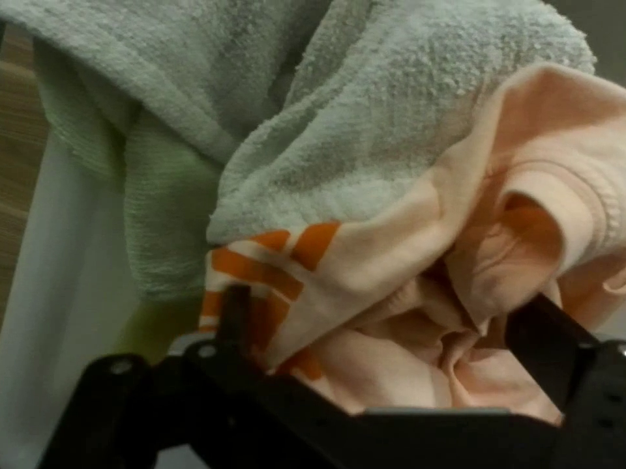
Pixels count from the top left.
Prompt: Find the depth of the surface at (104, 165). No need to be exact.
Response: 185 mm

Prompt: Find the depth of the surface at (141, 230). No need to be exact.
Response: 192 mm

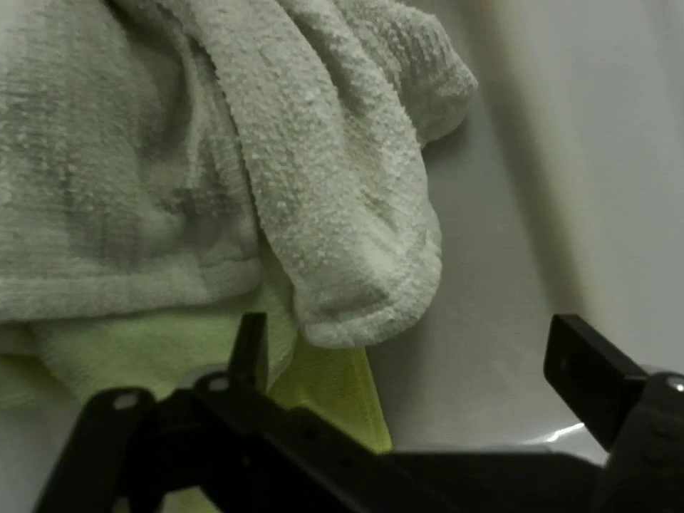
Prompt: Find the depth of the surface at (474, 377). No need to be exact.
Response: 259 mm

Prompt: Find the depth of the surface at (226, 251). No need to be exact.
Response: 191 mm

